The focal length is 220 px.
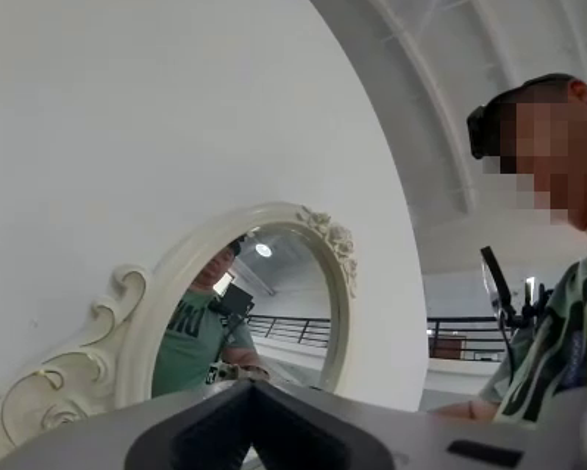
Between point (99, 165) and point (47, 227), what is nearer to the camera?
point (47, 227)

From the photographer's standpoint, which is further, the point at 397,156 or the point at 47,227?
the point at 397,156

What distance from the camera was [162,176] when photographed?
0.338 meters

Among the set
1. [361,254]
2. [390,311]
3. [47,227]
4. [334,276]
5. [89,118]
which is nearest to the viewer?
[47,227]

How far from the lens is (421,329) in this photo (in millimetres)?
1402

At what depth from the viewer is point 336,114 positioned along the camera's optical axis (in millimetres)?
953

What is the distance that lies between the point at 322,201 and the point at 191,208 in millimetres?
418

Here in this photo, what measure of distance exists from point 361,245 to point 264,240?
467 mm

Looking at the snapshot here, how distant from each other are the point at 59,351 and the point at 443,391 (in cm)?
423.7

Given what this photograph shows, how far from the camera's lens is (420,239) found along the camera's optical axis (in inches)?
191.60

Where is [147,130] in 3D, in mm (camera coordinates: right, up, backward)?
(-249, 197, -333)

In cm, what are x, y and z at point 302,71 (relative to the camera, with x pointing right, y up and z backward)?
(5.6, 66.6, -83.3)

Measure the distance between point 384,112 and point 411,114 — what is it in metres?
0.509

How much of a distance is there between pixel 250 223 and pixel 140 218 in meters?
0.193

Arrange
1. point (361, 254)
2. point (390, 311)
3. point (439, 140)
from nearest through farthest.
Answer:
point (361, 254), point (390, 311), point (439, 140)

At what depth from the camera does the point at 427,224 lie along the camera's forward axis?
15.446 ft

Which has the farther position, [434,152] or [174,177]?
[434,152]

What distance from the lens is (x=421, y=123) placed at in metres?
4.049

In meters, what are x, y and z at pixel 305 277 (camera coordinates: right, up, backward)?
(0.032, -0.110, -0.575)

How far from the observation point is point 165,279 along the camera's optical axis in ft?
0.891

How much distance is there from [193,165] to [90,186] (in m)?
0.185

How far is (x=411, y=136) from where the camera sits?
4.257 meters

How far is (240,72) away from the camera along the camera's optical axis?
551 mm
